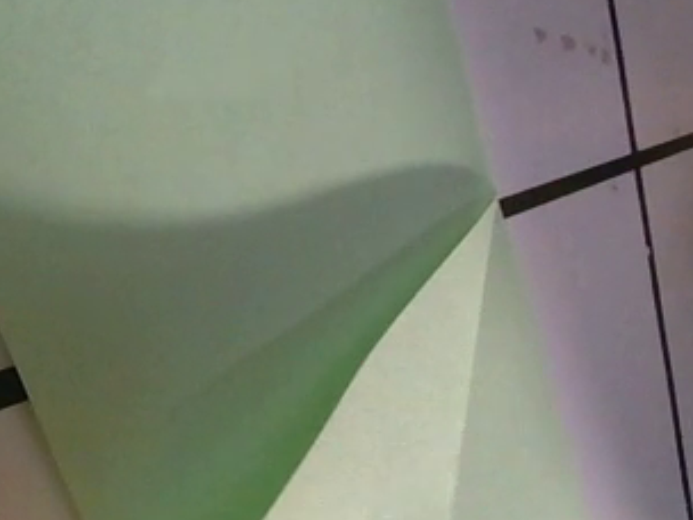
I want to know how far pixel x=641, y=256 is from the camera. Give it in centimeters. Answer in a sentence.
=> The distance from the camera to pixel x=641, y=256 is 21.6 centimeters.
Which one's further back, pixel x=564, y=363 or pixel x=131, y=391? Answer in a sentence.
=> Comparing pixel x=564, y=363 with pixel x=131, y=391, the object at greater depth is pixel x=564, y=363.
How far is pixel x=19, y=245 from where the picture was taken (centimeters)? Answer in a sentence.
=> The range from the camera to pixel x=19, y=245 is 9.8 centimeters.
Can you tell me which is farther away, pixel x=402, y=420 or pixel x=10, y=126? Answer in a sentence.
=> Of the two, pixel x=402, y=420 and pixel x=10, y=126, the farther is pixel x=402, y=420.
